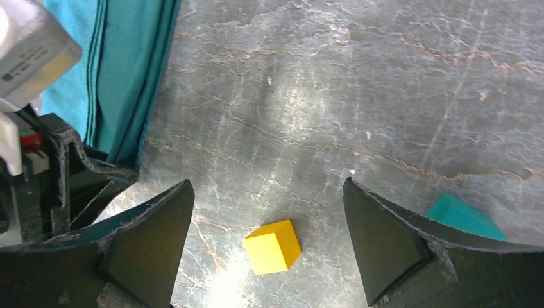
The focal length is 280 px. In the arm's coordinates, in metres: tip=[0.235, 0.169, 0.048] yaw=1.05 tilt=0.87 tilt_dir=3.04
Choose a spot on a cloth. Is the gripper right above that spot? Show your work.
Cloth: pixel (101, 96)
Going straight down, the gripper lands at: (295, 173)
Offset right in the image ≈ -0.192 m
Offset up in the image ≈ 0.058 m
Image right, in the arm's axes = (cos(yaw), sin(yaw)) = (cos(1.05), sin(1.05)) = (0.498, 0.867)
Image up, in the arm's axes = (-sin(yaw), cos(yaw)) = (-0.867, 0.498)
Move = offset right × image right + offset up × image up = -0.192 × (0.498, 0.867) + 0.058 × (-0.867, 0.498) = (-0.146, -0.138) m
Goal = tip + move = (0.235, 0.169) + (-0.146, -0.138) = (0.089, 0.031) m
Length of the move = √((-0.146)² + (-0.138)²) = 0.201 m
Lined up (within 0.02 m)? 0.201 ≥ 0.02, so no
